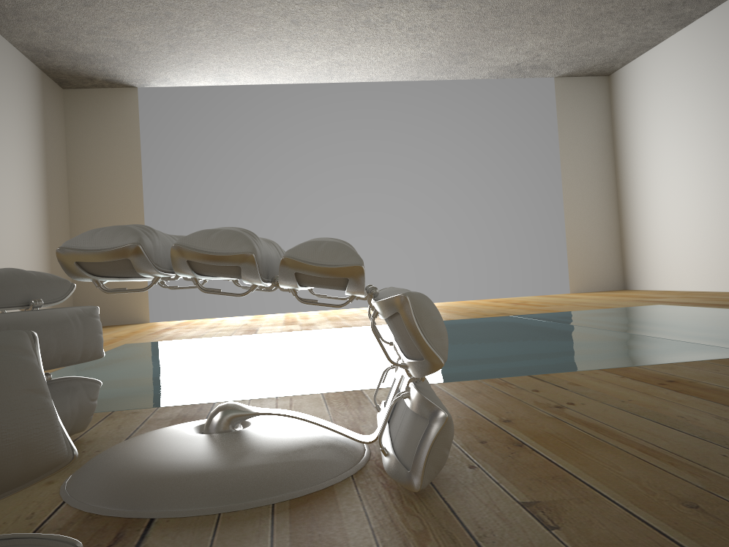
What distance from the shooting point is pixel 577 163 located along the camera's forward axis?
7.29 meters

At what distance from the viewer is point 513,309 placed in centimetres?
513

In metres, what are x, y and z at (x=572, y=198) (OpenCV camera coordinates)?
(2.34, -0.85, 7.28)

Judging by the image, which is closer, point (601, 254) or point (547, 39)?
point (547, 39)

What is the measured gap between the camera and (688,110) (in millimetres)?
5980

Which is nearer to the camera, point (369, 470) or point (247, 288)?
point (369, 470)

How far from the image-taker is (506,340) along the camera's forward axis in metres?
2.93

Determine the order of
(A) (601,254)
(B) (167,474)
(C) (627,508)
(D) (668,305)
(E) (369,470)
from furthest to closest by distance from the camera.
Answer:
1. (A) (601,254)
2. (D) (668,305)
3. (E) (369,470)
4. (B) (167,474)
5. (C) (627,508)

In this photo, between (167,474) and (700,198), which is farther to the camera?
(700,198)

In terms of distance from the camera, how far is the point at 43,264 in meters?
5.85

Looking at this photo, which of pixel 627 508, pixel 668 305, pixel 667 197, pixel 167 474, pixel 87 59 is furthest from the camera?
pixel 667 197

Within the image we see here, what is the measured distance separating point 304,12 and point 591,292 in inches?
170

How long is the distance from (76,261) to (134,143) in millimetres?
6232

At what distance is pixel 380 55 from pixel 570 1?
1.82 metres

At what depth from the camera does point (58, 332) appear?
1.35 metres

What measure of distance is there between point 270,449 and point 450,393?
772 millimetres

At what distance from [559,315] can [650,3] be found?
9.81 feet

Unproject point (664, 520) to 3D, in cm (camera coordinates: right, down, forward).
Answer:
(37, 31, 82)

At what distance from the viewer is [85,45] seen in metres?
5.48

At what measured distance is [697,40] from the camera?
19.0 ft

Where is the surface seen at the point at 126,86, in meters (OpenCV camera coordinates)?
(-2.47, -1.93, 6.68)

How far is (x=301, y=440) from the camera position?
1.14m

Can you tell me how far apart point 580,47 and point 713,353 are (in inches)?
194
